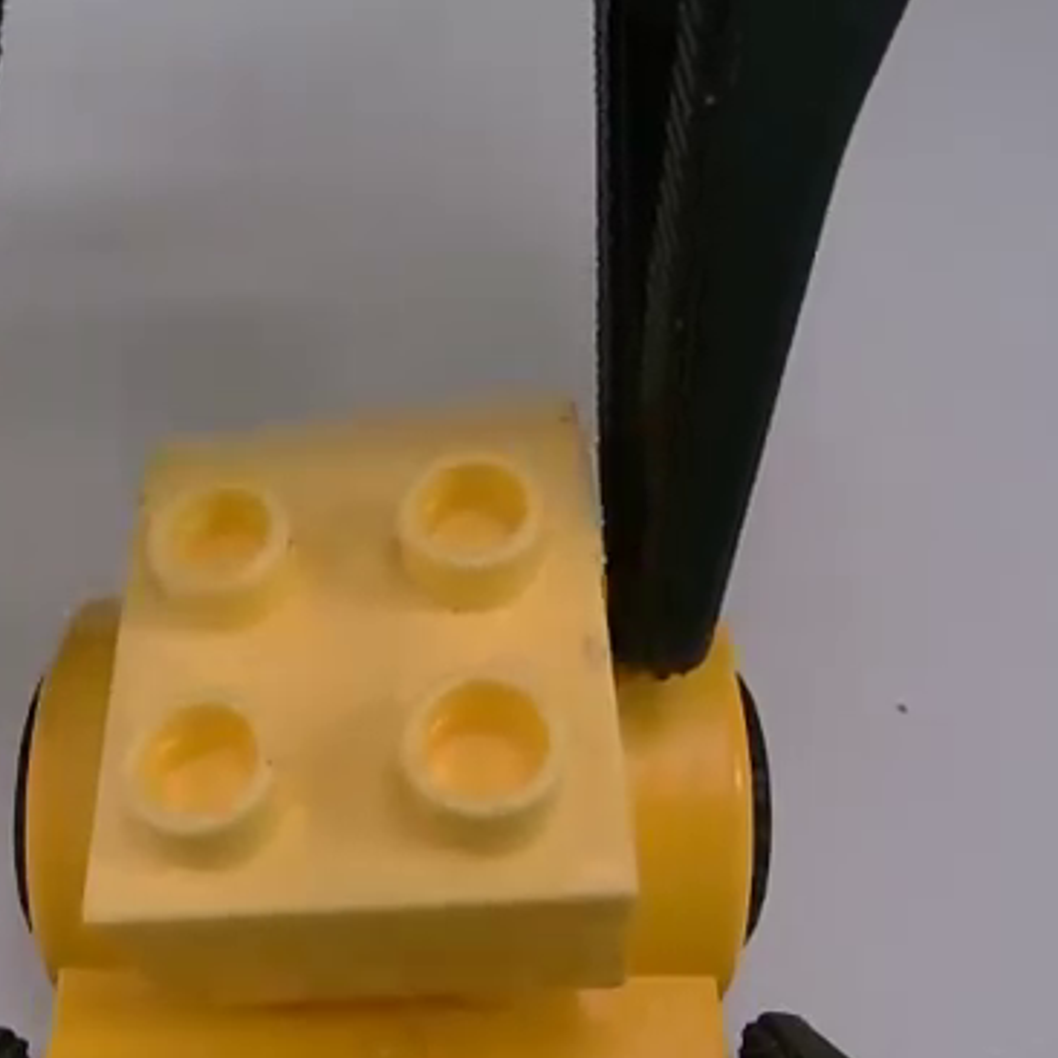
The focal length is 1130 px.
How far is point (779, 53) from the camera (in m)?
0.062
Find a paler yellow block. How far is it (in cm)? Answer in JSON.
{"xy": [368, 712], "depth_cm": 7.0}
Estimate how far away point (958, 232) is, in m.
0.171
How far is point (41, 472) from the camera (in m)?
0.144
